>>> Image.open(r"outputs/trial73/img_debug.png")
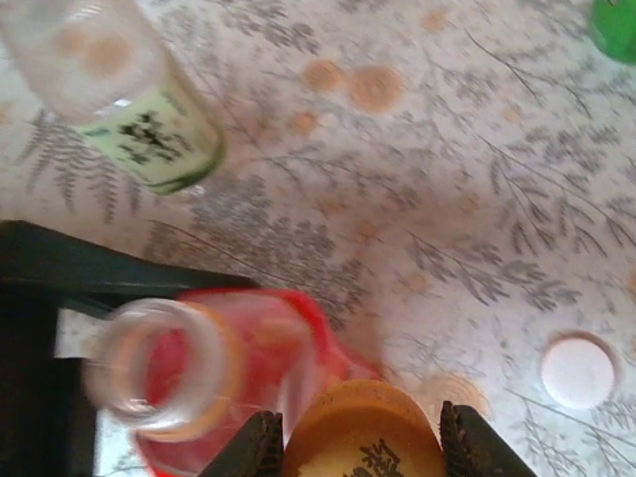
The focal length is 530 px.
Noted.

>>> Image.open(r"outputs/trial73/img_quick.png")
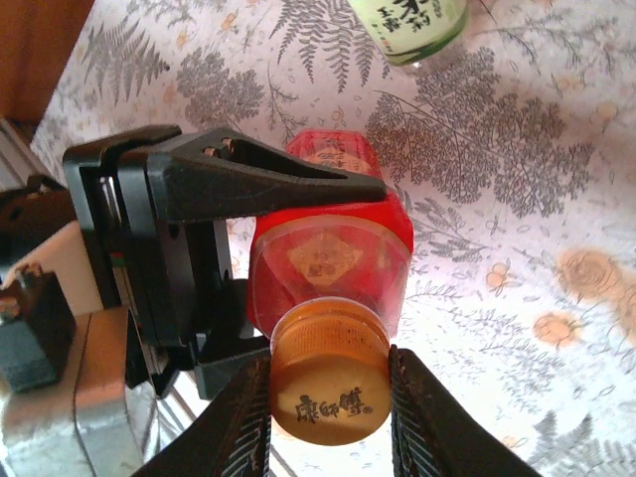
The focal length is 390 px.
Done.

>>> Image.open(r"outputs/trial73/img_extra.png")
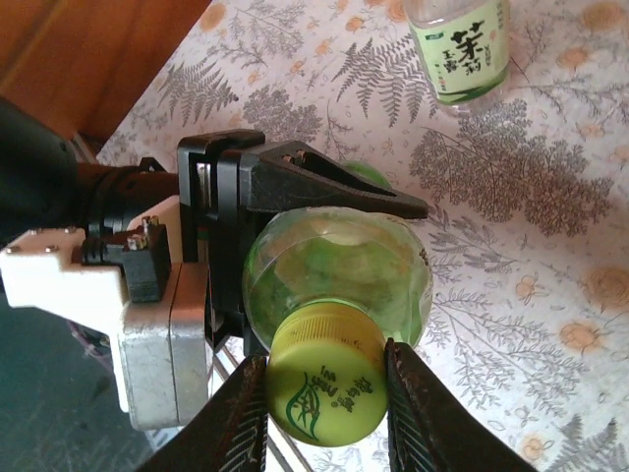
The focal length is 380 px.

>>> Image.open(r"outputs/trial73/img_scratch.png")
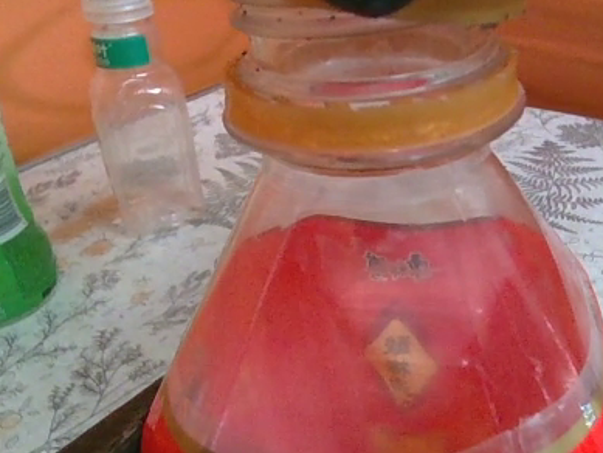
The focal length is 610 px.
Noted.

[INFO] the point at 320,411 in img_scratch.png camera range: 66 mm
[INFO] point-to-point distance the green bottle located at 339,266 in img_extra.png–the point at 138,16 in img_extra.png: 625 mm
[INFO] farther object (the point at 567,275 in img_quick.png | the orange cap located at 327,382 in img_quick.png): the point at 567,275 in img_quick.png
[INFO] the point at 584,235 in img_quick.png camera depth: 234 mm
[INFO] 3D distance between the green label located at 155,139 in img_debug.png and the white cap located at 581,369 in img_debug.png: 262 mm
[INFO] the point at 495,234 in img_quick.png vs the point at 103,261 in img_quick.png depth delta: 130 mm
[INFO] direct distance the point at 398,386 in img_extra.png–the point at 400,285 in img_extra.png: 44 mm
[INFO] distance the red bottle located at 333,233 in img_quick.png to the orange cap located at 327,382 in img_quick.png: 48 mm
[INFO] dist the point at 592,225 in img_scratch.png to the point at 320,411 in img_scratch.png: 391 mm
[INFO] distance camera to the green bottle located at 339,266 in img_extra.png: 117 mm
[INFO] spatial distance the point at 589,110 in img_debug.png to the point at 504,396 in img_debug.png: 193 mm
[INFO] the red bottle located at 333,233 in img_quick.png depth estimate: 118 mm
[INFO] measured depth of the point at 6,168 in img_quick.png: 530 mm
